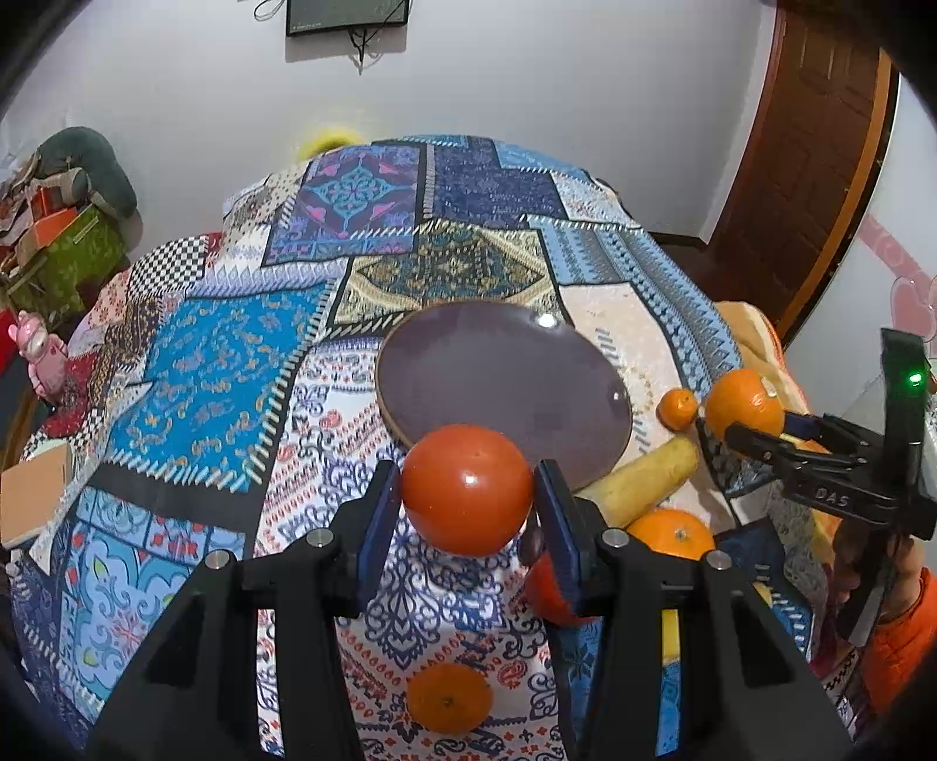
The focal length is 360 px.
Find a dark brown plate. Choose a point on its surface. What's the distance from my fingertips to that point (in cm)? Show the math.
Where the fingertips would meet: pixel (469, 471), depth ~ 13.1 cm
Dark brown plate: pixel (499, 366), depth ~ 28.9 cm
Forward = object depth - fingertip depth = 28.9 - 13.1 = 15.8 cm
Right of the fingertips ~ 2.4 cm
Down from the fingertips ~ -4.4 cm
Straight-line distance = sqrt(forward**2 + right**2 + down**2) = sqrt(15.8**2 + 2.4**2 + (-4.4)**2) = 16.6 cm
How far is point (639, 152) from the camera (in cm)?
135.9
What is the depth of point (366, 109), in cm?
97.8
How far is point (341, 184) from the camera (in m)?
0.454
